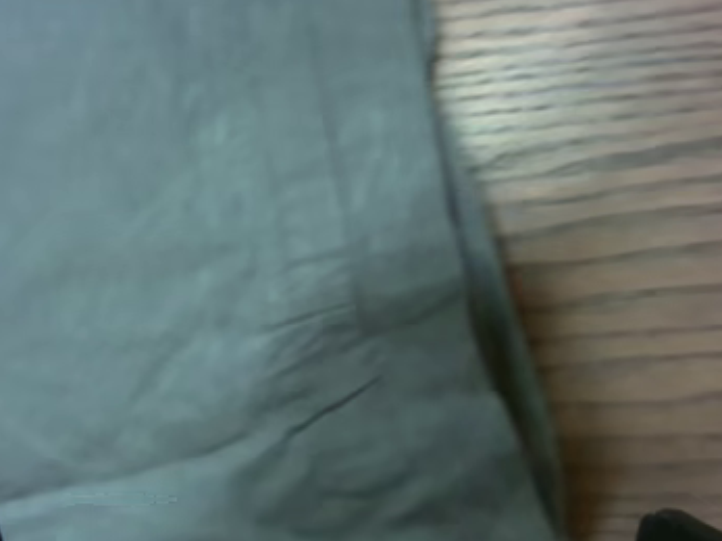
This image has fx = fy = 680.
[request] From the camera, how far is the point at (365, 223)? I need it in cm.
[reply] 20.0 cm
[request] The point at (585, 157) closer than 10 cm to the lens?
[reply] no
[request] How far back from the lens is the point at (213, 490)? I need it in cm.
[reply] 21.7 cm
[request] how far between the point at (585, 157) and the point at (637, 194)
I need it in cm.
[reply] 1.7 cm
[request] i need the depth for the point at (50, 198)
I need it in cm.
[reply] 21.8 cm
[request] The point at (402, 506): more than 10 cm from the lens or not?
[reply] yes
